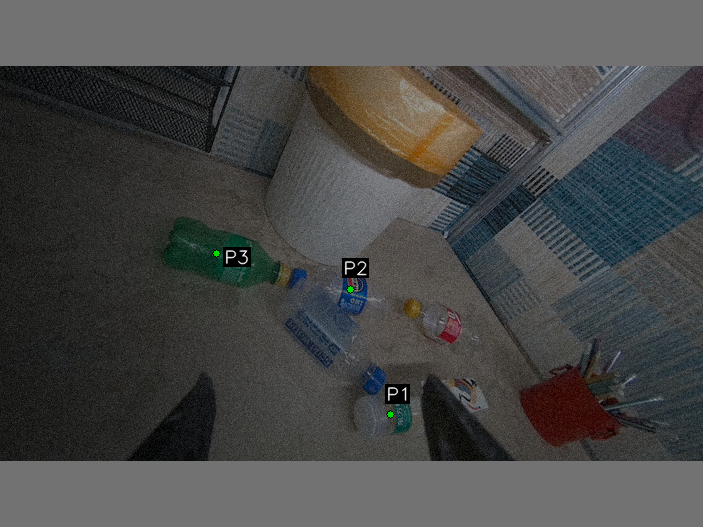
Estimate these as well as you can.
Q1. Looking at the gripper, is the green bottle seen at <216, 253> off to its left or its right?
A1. left

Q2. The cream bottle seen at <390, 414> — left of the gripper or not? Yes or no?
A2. No.

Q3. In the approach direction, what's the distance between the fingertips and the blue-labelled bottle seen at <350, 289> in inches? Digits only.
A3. 10.9

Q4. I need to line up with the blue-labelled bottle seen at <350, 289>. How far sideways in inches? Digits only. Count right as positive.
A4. 2.0

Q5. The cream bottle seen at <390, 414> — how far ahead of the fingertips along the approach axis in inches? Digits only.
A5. 5.6

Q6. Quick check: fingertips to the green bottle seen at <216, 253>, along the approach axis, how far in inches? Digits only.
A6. 9.3

